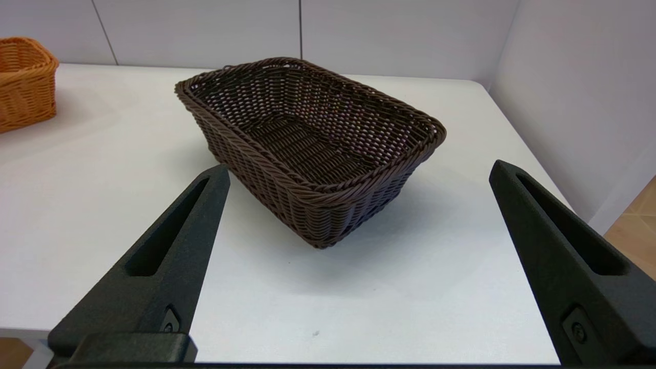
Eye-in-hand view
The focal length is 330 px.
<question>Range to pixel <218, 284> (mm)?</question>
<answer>292 millimetres</answer>
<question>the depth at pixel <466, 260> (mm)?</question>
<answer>317 millimetres</answer>
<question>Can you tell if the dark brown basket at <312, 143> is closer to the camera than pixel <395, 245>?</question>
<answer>No</answer>
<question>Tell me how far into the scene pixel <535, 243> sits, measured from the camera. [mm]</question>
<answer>93 millimetres</answer>
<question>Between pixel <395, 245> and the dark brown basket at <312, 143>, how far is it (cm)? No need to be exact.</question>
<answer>19 centimetres</answer>
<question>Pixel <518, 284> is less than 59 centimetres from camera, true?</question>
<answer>Yes</answer>
